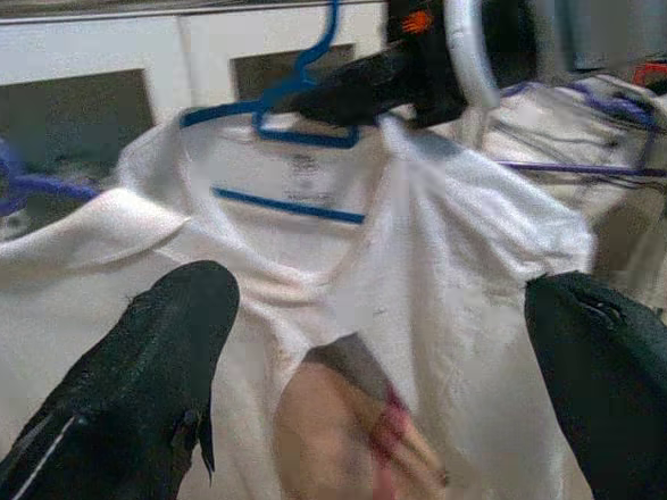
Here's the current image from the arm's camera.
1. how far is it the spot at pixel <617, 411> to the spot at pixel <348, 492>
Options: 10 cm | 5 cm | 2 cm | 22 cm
22 cm
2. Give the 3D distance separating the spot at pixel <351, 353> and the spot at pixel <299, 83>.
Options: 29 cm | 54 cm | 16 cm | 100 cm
16 cm
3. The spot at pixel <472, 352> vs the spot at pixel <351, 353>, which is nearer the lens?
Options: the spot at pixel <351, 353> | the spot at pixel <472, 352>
the spot at pixel <351, 353>
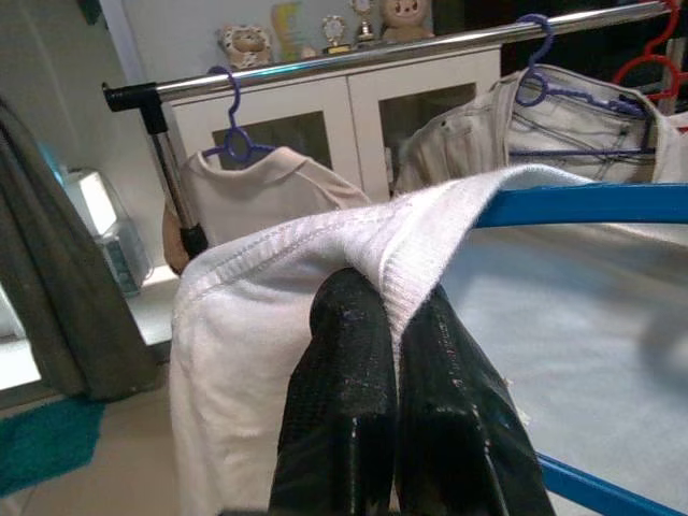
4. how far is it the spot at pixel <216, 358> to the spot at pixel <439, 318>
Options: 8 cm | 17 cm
8 cm
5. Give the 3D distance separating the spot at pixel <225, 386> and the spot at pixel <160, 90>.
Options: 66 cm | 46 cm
46 cm
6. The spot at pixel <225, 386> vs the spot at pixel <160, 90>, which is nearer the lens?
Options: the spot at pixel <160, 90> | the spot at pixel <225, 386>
the spot at pixel <225, 386>
